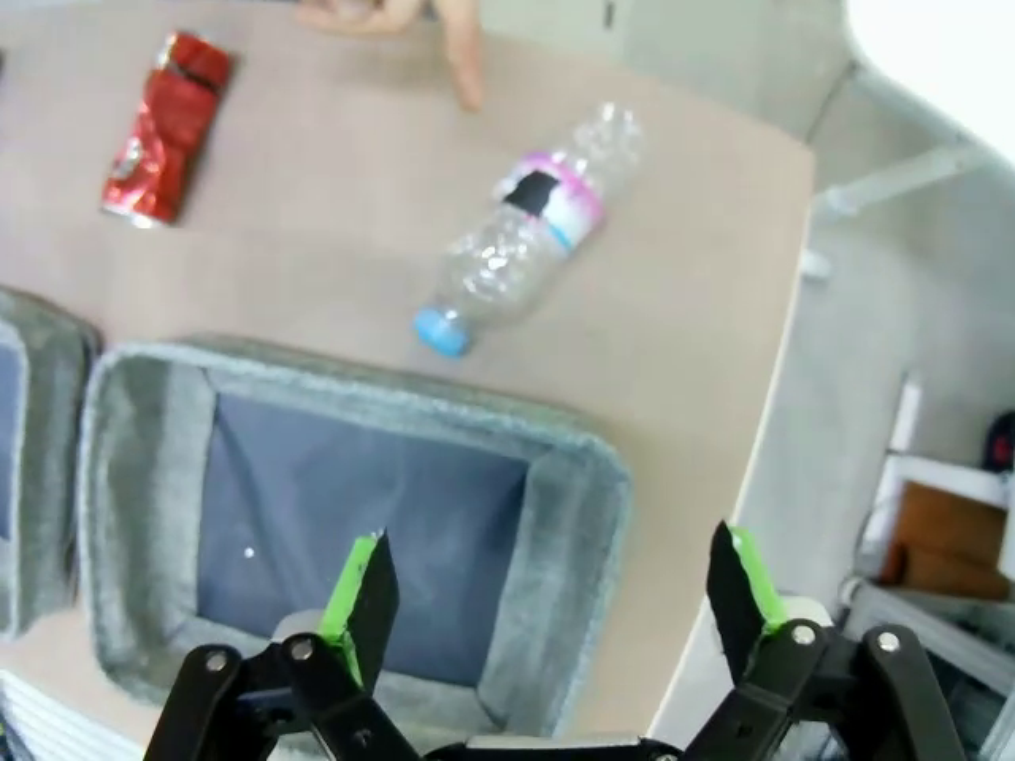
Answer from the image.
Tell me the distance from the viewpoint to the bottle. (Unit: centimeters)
30.1

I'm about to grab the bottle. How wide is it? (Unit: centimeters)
5.1

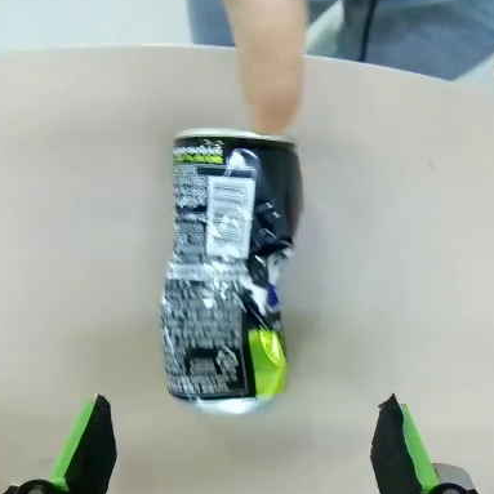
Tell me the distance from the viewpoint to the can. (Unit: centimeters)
17.7

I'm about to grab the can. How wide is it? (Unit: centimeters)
4.3

